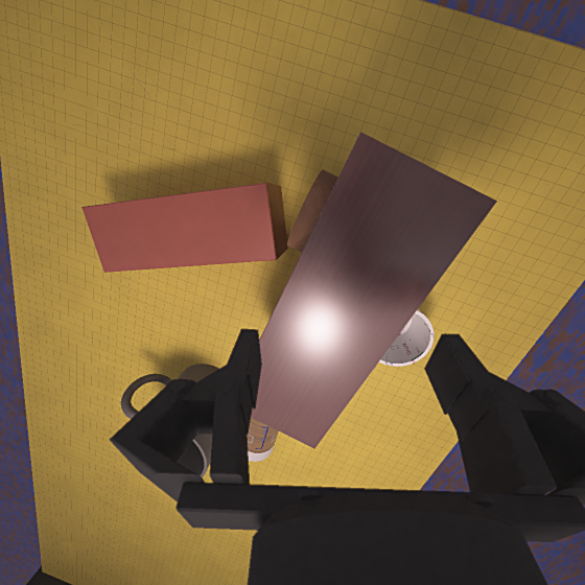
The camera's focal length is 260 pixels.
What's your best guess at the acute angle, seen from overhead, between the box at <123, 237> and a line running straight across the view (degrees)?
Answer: 6°
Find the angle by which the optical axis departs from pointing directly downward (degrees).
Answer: 22°
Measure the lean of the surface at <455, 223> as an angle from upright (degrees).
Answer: 90°
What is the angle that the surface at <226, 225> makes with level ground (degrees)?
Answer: 0°
